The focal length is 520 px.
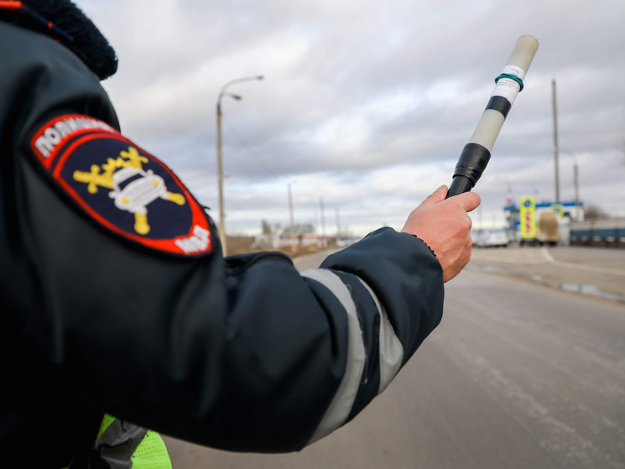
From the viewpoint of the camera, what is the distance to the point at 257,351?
0.79 m

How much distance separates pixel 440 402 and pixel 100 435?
377cm

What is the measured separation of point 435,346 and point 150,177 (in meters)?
6.27

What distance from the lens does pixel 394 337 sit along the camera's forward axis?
95 centimetres

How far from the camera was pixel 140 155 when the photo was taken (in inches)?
33.2

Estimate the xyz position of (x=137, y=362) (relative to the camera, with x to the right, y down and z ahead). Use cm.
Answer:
(-25, 18, 74)

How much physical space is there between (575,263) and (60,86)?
2217cm

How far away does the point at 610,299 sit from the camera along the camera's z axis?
9902 millimetres

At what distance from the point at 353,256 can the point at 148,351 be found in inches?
17.2

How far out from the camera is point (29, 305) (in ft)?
2.34

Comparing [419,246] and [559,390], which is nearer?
[419,246]

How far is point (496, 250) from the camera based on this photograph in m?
37.7

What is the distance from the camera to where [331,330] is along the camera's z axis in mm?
865

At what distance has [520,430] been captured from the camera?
3696mm

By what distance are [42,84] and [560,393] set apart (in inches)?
188

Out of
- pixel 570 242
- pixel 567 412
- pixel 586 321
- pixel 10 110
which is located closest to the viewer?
pixel 10 110

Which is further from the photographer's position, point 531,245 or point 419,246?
point 531,245

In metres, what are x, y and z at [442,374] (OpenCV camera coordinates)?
(1.31, 1.42, 5.28)

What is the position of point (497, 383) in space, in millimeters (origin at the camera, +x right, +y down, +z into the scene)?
(1718, 1391, 4866)

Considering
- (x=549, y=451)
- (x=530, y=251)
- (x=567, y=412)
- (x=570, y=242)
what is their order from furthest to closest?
(x=570, y=242) → (x=530, y=251) → (x=567, y=412) → (x=549, y=451)

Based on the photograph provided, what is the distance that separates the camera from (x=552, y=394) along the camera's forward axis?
4467mm

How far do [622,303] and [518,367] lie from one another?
532 cm

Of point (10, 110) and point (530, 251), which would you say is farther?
point (530, 251)
